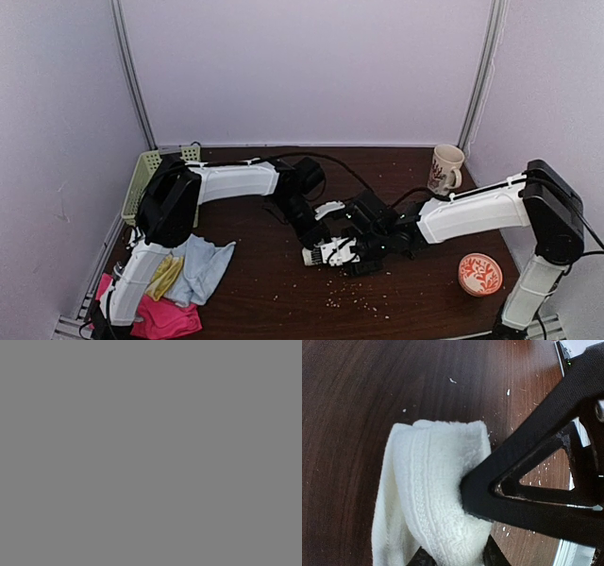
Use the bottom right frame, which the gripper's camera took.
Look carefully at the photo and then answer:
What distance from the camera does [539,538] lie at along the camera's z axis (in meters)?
0.173

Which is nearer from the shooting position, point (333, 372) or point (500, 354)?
point (333, 372)

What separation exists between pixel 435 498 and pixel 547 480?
173mm

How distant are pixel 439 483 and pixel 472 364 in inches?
4.69

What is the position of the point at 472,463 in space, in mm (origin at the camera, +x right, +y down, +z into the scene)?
(8, 3, 77)

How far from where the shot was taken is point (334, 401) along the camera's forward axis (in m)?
0.074

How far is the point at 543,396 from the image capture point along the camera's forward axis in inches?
7.77

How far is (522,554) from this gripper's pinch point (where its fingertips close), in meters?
0.117

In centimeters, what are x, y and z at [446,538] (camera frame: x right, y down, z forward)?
(-0.4, 3.6, 6.6)

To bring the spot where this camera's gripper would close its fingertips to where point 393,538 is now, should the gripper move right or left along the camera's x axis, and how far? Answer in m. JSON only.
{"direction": "left", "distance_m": 0.041}

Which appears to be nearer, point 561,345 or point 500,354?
point 500,354

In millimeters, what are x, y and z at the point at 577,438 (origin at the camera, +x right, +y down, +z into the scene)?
(86, -14, 91)

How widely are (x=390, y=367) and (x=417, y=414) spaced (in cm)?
4.2

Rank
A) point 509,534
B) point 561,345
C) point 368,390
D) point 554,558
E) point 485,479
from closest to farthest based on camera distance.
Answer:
point 485,479
point 368,390
point 509,534
point 554,558
point 561,345

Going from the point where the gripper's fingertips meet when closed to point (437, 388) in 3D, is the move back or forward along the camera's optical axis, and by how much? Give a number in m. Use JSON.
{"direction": "forward", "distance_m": 0.019}

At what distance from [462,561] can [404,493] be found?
0.043m

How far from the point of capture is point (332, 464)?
0.073 m

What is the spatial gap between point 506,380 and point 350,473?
0.167 metres

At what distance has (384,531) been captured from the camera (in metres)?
0.083

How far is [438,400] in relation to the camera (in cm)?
11.1

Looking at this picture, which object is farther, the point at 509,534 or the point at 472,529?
the point at 509,534

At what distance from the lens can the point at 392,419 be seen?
0.309 ft

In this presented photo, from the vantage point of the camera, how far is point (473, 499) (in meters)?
0.065

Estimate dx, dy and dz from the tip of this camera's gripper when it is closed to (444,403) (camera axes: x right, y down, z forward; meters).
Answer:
(-0.011, -0.094, 0.021)

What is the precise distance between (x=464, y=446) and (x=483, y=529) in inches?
1.69

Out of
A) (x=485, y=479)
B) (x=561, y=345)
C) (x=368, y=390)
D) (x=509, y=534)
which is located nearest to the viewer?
(x=485, y=479)

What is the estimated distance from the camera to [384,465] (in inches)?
3.51
